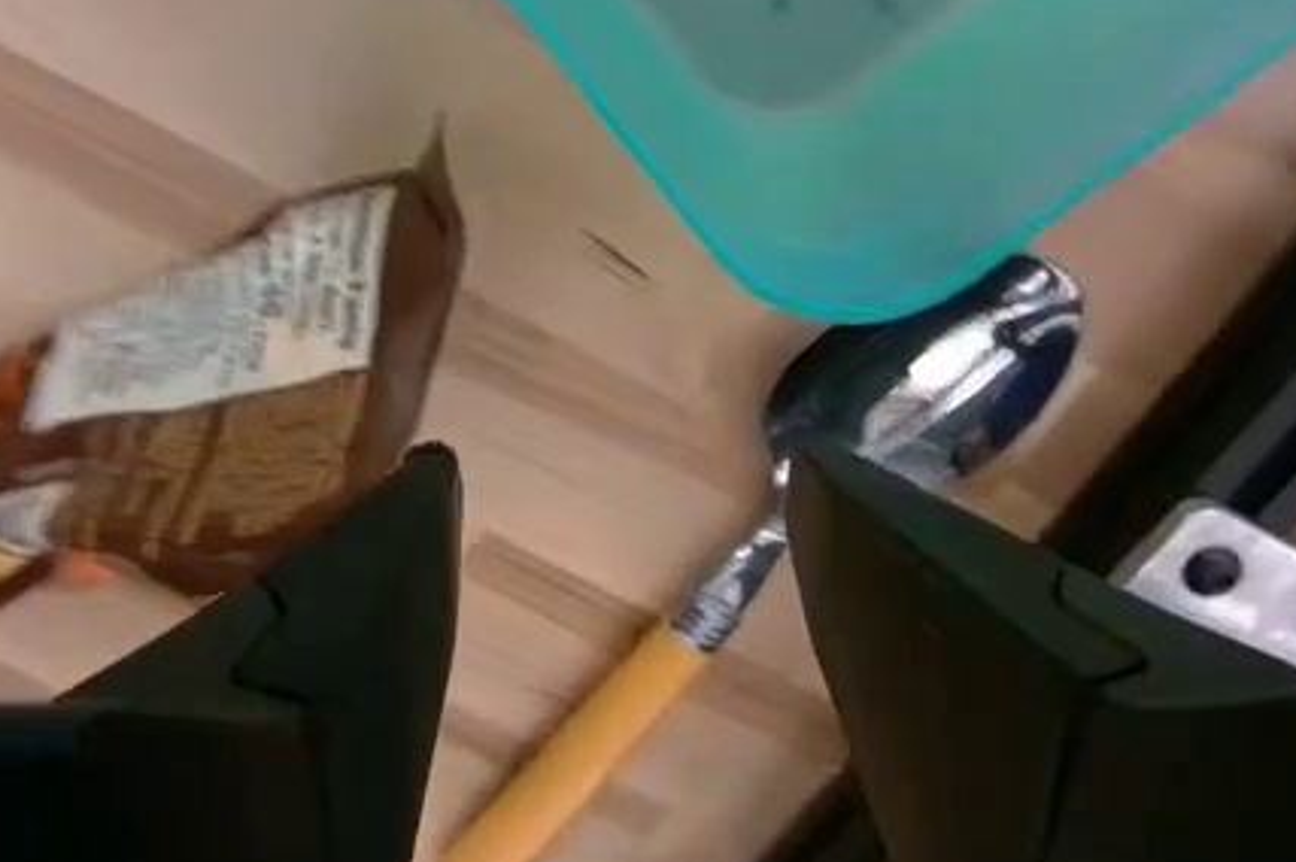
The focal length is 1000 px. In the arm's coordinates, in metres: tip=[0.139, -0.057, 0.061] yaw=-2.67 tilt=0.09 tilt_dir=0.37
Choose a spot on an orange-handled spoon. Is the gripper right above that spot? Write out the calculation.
Orange-handled spoon: at (729, 593)
Going straight down, the gripper lands at: (650, 296)
Offset right in the image ~ 0.018 m
Offset up in the image ~ -0.061 m
Image right, in the arm's axes = (cos(yaw), sin(yaw)) = (cos(-2.67), sin(-2.67)) = (-0.891, -0.454)
Image up, in the arm's axes = (-sin(yaw), cos(yaw)) = (0.454, -0.891)
Move = offset right * image right + offset up * image up = 0.018 * (-0.891, -0.454) + (-0.061) * (0.454, -0.891) = (-0.044, 0.046) m
Goal = tip + move = (0.139, -0.057) + (-0.044, 0.046) = (0.095, -0.011) m
Length of the move = sqrt((-0.044)**2 + 0.046**2) = 0.064 m
Lined up (within 0.02 m)? 0.064 >= 0.02, so no
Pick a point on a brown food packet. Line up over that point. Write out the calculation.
Brown food packet: at (180, 411)
Going straight down, the gripper lands at: (650, 296)
Offset right in the image ~ -0.068 m
Offset up in the image ~ -0.007 m
Image right, in the arm's axes = (cos(yaw), sin(yaw)) = (cos(-2.67), sin(-2.67)) = (-0.891, -0.454)
Image up, in the arm's axes = (-sin(yaw), cos(yaw)) = (0.454, -0.891)
Move = offset right * image right + offset up * image up = -0.068 * (-0.891, -0.454) + (-0.007) * (0.454, -0.891) = (0.057, 0.037) m
Goal = tip + move = (0.139, -0.057) + (0.057, 0.037) = (0.196, -0.020) m
Length of the move = sqrt(0.057**2 + 0.037**2) = 0.068 m
Already lined up (within 0.02 m)? 0.068 >= 0.02, so no
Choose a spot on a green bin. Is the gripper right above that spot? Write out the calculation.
Green bin: at (957, 1)
Going straight down, the gripper lands at: (650, 296)
Offset right in the image ~ 0.046 m
Offset up in the image ~ 0.051 m
Image right, in the arm's axes = (cos(yaw), sin(yaw)) = (cos(-2.67), sin(-2.67)) = (-0.891, -0.454)
Image up, in the arm's axes = (-sin(yaw), cos(yaw)) = (0.454, -0.891)
Move = offset right * image right + offset up * image up = 0.046 * (-0.891, -0.454) + 0.051 * (0.454, -0.891) = (-0.018, -0.066) m
Goal = tip + move = (0.139, -0.057) + (-0.018, -0.066) = (0.121, -0.123) m
Length of the move = sqrt((-0.018)**2 + (-0.066)**2) = 0.068 m
Lined up (within 0.02 m)? 0.068 >= 0.02, so no
